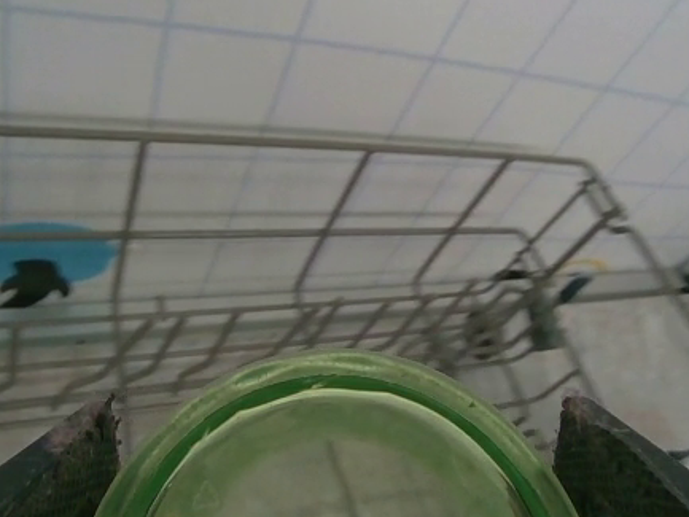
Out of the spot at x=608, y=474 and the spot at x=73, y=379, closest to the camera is the spot at x=608, y=474.
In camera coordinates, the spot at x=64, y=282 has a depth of 38.2 centimeters.
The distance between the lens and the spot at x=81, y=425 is 8.5 centimeters.
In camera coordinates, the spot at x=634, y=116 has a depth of 42.6 centimeters.
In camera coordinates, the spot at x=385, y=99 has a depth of 34.2 centimeters.
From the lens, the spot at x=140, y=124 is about 30.3 centimeters away.
